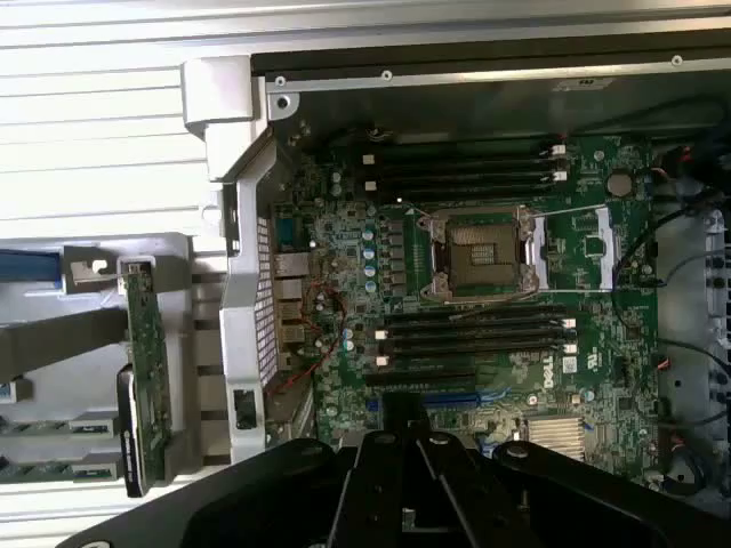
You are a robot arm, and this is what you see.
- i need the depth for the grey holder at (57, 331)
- Approx. 29.7 cm
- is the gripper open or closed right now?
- The gripper looks closed.
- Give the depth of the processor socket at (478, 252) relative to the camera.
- Approx. 36.3 cm
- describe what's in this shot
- A wrist-camera view of a black gripper over an open Dell computer chassis with a green motherboard, black memory slots and a CPU socket, next to a grey tray holding a green circuit board.
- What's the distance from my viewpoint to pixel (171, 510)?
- Approx. 7.9 cm
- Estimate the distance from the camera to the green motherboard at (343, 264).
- Approx. 36.4 cm
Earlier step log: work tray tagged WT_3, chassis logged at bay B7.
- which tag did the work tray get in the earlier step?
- WT_3
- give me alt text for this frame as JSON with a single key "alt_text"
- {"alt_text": "Robot gripper above an open computer case with a green motherboard, beside a grey tray of parts"}
